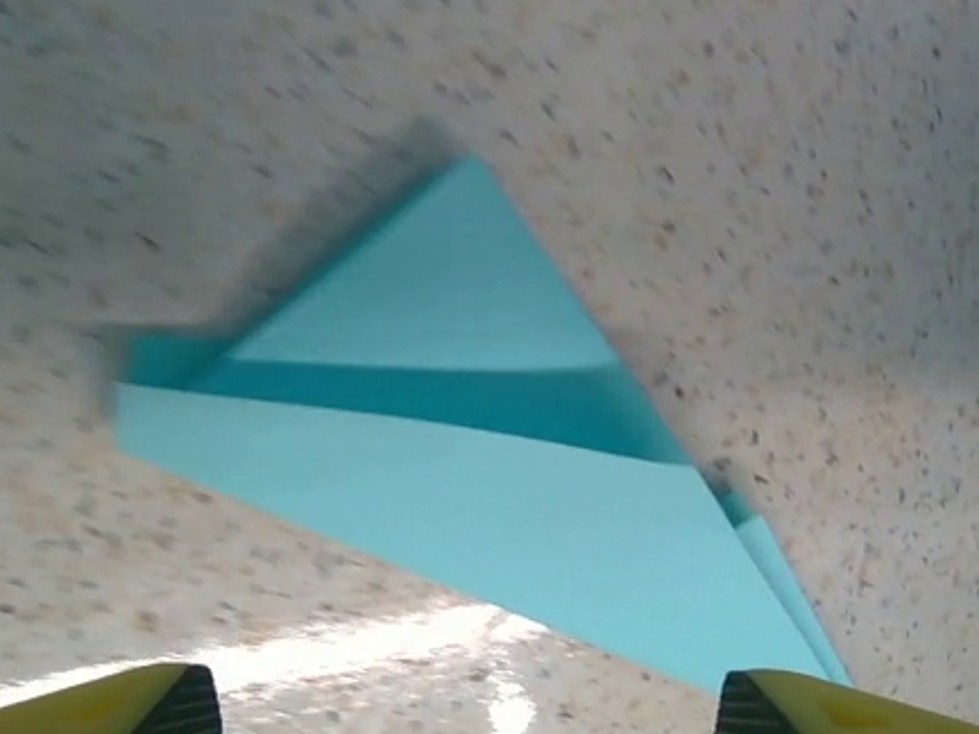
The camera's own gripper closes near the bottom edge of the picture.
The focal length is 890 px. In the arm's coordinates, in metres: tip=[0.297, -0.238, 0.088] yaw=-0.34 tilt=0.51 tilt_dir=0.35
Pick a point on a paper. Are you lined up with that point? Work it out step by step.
Paper: pixel (433, 408)
Where the gripper would land: (304, 508)
Error right in the picture ~ 0.026 m
Error up in the picture ~ 0.018 m
Picture right, in the arm's axes = (cos(yaw), sin(yaw)) = (cos(-0.34), sin(-0.34)) = (0.943, -0.333)
Picture up, in the arm's axes = (-sin(yaw), cos(yaw)) = (0.333, 0.943)
Move = error right * picture right + error up * picture up = 0.026 * (0.943, -0.333) + 0.018 * (0.333, 0.943) = (0.031, 0.008) m
New position = tip + move = (0.297, -0.238) + (0.031, 0.008) = (0.328, -0.230) m
Length of the move = sqrt(0.031**2 + 0.008**2) = 0.032 m
Lined up (within 0.02 m)? 0.032 >= 0.02, so no
